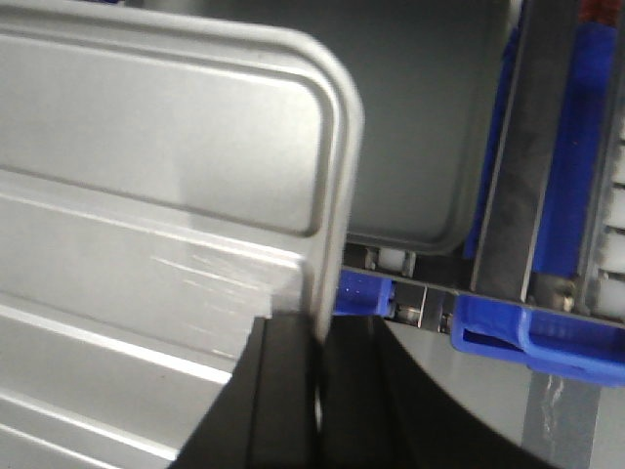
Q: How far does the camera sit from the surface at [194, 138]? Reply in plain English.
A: Roughly 13.9 centimetres.
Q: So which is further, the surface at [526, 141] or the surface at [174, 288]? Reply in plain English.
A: Probably the surface at [526, 141].
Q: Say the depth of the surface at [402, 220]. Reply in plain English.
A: Roughly 35.4 centimetres from the viewpoint.
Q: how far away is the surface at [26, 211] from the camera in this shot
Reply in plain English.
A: It's about 16.2 centimetres away.
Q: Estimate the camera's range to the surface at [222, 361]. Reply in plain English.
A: The depth is 15.1 centimetres.
